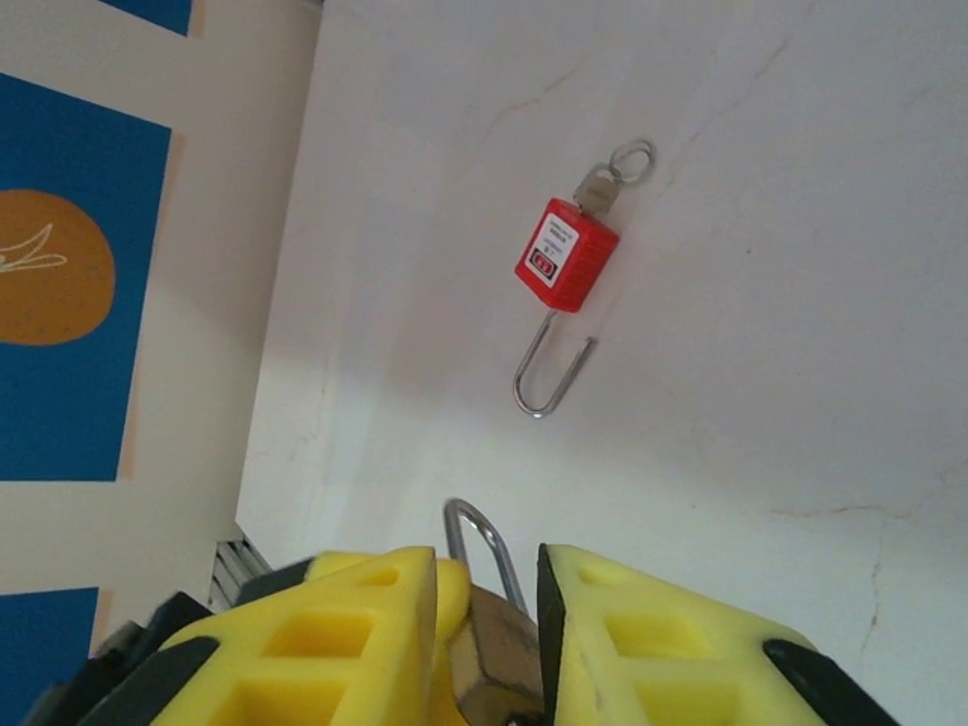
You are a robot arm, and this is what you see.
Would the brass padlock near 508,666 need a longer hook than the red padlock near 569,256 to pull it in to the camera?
no
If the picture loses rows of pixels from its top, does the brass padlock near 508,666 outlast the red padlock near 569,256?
yes
